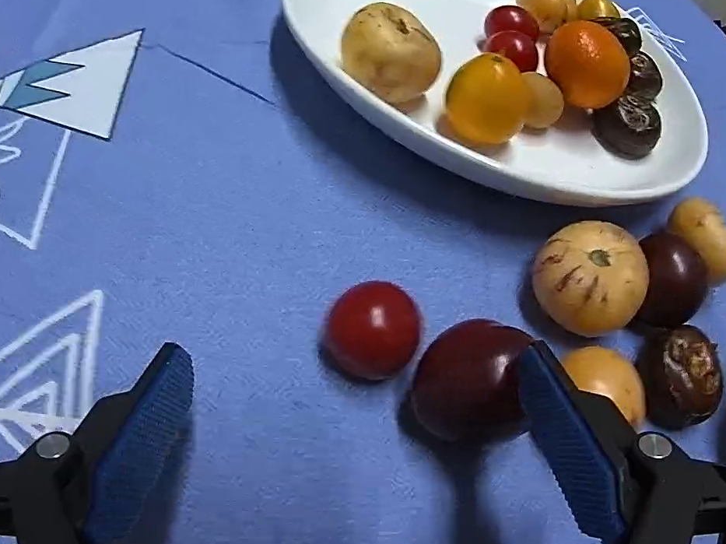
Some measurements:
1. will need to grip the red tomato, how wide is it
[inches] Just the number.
1.1
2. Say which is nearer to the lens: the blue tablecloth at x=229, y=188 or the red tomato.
red tomato
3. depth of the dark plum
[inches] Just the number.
4.7
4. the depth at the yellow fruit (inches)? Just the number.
5.1
